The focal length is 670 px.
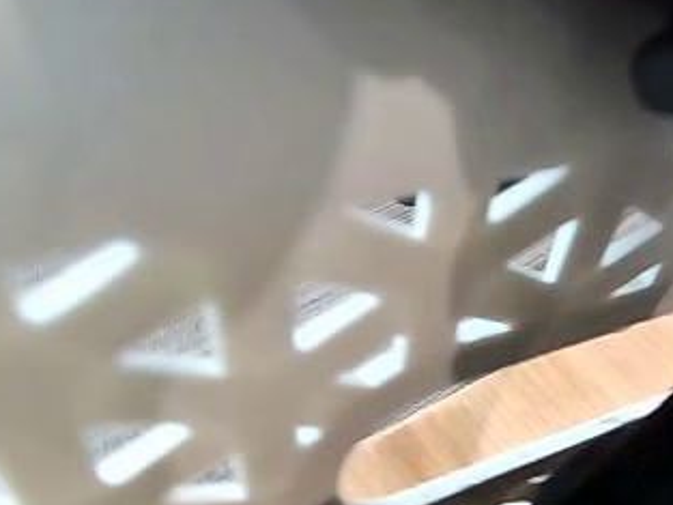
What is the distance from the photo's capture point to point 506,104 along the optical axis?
66mm

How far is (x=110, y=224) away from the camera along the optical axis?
61mm

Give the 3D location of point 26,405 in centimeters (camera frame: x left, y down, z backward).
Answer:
(2.7, 1.4, -6.6)

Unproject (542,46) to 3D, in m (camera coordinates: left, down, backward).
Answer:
(-0.020, -0.020, -0.065)

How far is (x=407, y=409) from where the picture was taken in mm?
86

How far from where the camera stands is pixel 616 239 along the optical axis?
0.271 feet

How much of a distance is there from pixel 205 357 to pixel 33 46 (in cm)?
2.9

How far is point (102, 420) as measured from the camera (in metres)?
0.07

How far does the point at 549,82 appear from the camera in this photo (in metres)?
0.07

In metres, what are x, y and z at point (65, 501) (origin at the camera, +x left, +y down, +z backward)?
(0.028, 0.026, -0.073)

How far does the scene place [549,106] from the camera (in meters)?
0.07

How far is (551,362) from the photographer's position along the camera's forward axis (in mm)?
114

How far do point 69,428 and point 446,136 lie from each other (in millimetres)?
46

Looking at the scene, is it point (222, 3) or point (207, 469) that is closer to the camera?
point (222, 3)

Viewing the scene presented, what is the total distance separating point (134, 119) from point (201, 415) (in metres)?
0.03

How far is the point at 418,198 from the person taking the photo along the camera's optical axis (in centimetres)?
6.7

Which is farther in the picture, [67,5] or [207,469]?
[207,469]
